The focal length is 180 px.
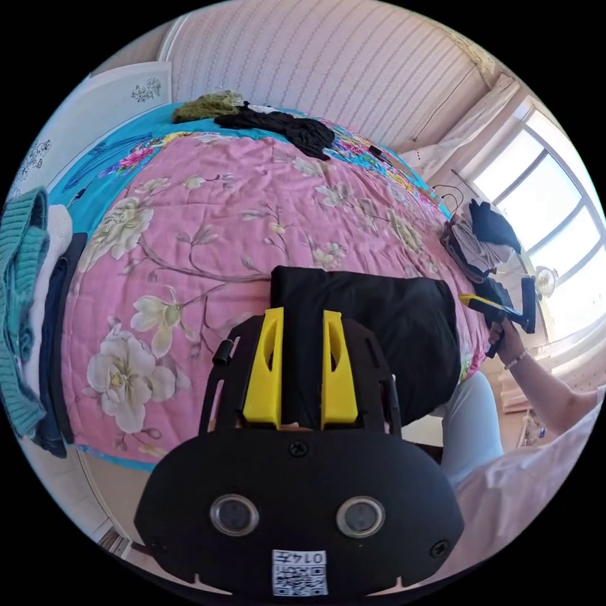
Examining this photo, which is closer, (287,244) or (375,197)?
(287,244)

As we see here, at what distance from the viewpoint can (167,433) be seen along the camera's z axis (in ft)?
0.424

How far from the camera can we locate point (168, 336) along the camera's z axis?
162 millimetres

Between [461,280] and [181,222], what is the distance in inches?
33.92

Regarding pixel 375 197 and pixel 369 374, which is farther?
pixel 375 197

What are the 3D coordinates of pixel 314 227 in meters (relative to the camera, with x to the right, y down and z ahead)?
(0.019, -0.154, 0.316)

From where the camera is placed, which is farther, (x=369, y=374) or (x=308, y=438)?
(x=369, y=374)

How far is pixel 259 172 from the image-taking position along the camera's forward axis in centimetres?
33.4

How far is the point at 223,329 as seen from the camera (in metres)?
0.191

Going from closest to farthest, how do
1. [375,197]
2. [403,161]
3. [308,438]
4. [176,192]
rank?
[308,438], [176,192], [375,197], [403,161]

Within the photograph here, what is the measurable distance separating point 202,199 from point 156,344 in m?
0.263

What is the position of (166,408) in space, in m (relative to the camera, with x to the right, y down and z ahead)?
(-0.147, 0.106, 0.137)

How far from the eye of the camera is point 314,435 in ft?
0.161

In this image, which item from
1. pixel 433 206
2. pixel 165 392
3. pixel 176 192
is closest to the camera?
pixel 165 392

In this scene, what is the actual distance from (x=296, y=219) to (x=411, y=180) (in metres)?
1.266

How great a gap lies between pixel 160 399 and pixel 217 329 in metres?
0.104

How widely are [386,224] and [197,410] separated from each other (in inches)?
22.73

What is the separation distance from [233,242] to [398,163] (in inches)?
64.40

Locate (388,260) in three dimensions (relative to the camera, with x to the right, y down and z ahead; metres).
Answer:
(0.192, -0.111, 0.372)

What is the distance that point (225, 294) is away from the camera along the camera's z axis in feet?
0.676

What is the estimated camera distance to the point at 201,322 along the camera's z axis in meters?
0.183

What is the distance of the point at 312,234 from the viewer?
30.4 centimetres

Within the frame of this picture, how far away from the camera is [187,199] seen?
9.75 inches
